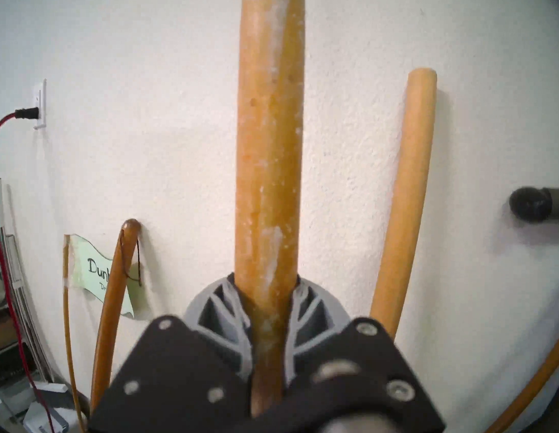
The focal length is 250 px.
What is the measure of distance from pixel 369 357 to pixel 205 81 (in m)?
0.37

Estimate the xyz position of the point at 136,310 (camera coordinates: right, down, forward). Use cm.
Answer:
(-29.7, 19.8, 48.2)

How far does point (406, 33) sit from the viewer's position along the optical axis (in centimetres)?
24.5

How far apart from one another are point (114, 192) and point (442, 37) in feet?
1.80

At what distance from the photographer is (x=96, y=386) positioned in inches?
13.42

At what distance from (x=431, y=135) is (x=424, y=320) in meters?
0.23

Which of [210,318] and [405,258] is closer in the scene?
[210,318]

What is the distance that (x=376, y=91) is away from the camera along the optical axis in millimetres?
270

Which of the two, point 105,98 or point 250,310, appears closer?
point 250,310

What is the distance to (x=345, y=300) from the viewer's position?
0.34 m

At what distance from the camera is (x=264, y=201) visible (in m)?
0.09

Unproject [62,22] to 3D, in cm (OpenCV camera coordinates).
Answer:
(-48.8, -43.8, 39.7)

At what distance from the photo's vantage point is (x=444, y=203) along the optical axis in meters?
0.27

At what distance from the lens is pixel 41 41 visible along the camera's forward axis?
43.0 centimetres

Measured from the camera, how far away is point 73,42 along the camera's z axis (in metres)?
0.39

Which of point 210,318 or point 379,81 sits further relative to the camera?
point 379,81

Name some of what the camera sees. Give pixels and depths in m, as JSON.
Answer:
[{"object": "stick", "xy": [270, 135], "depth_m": 0.083}, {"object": "dowel", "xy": [408, 189], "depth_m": 0.237}]

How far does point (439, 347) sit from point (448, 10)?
416 millimetres
